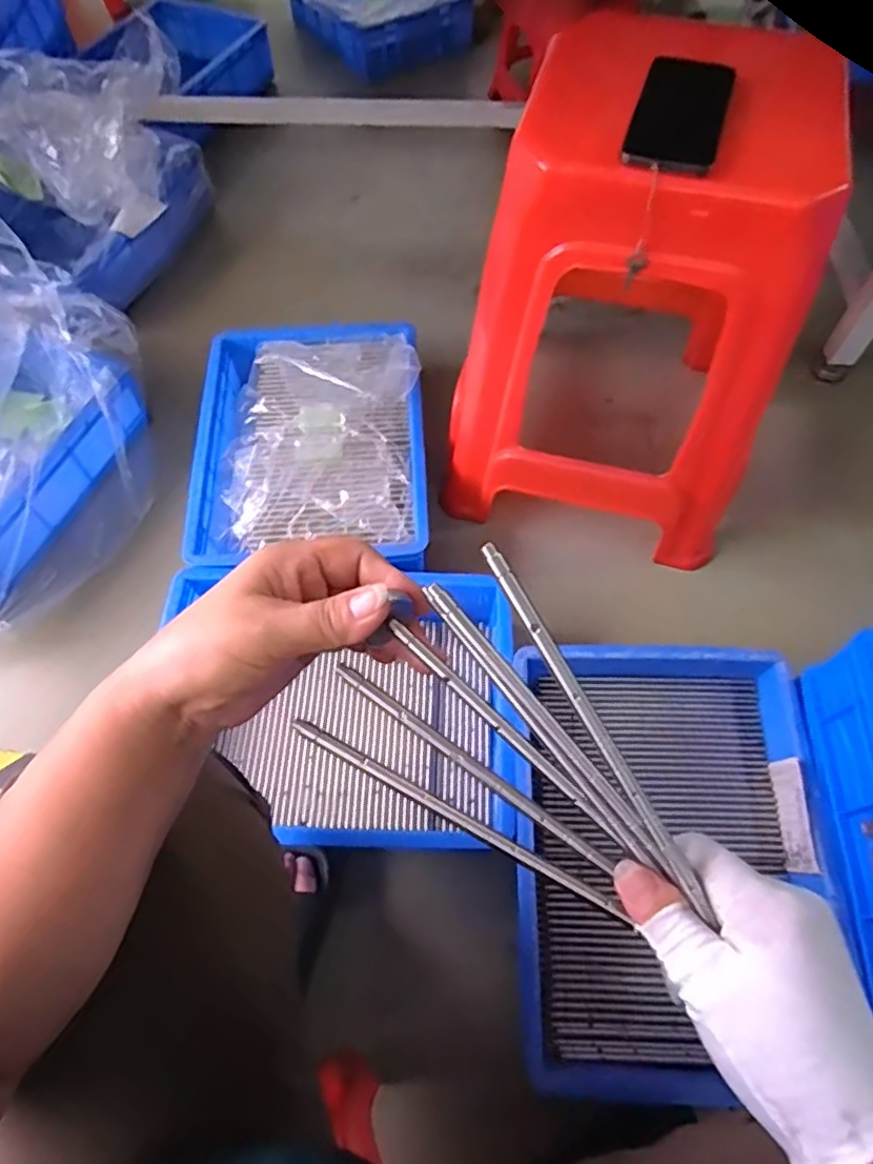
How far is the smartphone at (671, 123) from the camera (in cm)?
55.6
